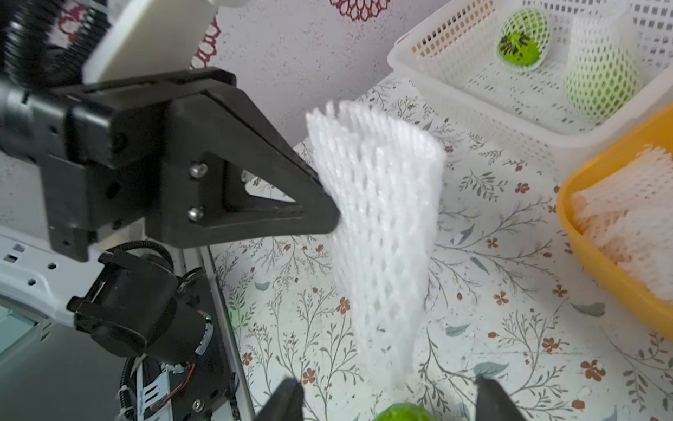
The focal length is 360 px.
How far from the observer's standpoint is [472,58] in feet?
1.888

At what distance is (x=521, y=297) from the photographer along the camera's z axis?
13.37 inches

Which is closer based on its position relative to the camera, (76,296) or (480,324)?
(480,324)

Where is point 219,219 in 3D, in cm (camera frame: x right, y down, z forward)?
(-5.2, 0.3, 17.8)

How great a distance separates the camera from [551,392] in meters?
0.284

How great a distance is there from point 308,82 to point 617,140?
56.0 cm

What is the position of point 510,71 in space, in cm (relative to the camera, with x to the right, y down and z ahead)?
(28.2, -21.0, 54.2)

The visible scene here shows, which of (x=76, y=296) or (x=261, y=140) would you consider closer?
(x=261, y=140)

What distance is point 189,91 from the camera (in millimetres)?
164

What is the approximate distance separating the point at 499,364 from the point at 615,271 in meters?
0.126

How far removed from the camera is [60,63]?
15.0cm

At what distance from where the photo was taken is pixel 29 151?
0.522 ft

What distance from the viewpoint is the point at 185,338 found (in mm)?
473

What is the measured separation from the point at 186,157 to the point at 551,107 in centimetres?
48.3

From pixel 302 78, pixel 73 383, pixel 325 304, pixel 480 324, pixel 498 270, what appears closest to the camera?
pixel 480 324

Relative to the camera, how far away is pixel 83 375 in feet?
1.916

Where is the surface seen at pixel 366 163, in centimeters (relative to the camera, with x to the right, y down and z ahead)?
(1.3, -1.8, 14.2)

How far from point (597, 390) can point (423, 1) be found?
73.0cm

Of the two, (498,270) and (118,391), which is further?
(118,391)

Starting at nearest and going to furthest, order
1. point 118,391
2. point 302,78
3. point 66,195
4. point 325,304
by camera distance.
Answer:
point 66,195 → point 325,304 → point 118,391 → point 302,78

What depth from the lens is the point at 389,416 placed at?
282 mm

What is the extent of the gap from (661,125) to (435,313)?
0.934ft

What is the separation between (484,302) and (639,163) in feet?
0.639
